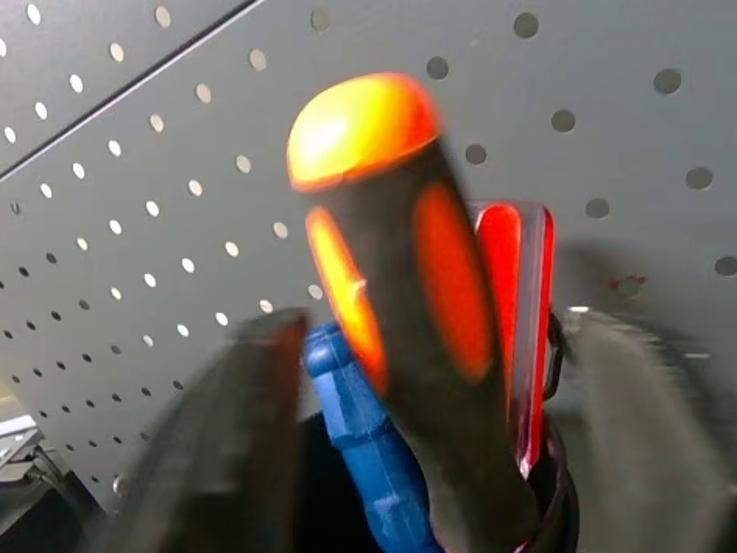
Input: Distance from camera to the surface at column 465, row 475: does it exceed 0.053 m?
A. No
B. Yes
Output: B.
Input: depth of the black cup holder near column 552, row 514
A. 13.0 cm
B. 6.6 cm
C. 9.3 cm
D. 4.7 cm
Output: A.
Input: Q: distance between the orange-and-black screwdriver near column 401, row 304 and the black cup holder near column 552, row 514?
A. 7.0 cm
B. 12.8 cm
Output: A.
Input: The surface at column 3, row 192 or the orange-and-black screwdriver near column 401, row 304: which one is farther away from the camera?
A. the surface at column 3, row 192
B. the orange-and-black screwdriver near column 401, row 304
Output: A.
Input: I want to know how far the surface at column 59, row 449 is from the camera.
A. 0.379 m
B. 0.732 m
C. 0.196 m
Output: A.
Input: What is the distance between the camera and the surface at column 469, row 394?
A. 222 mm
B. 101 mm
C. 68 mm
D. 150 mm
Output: B.
